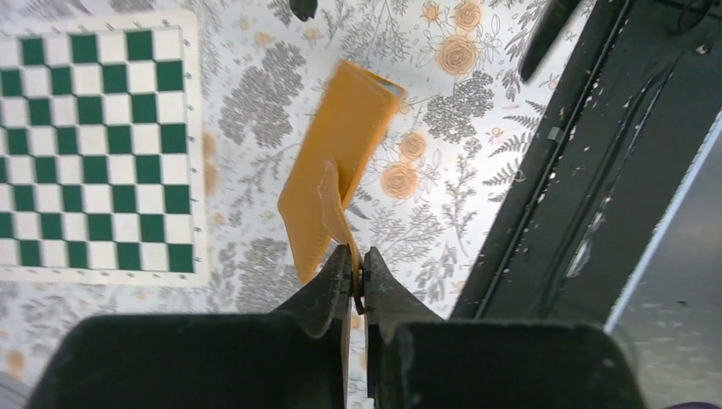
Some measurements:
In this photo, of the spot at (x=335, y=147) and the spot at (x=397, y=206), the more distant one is the spot at (x=397, y=206).
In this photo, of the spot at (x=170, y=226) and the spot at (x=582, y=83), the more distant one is the spot at (x=170, y=226).
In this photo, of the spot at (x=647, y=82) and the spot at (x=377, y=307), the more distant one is the spot at (x=647, y=82).
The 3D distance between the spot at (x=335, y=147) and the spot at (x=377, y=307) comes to 11 cm.
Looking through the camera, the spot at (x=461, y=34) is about 39 cm away.
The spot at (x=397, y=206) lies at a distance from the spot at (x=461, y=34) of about 20 cm.
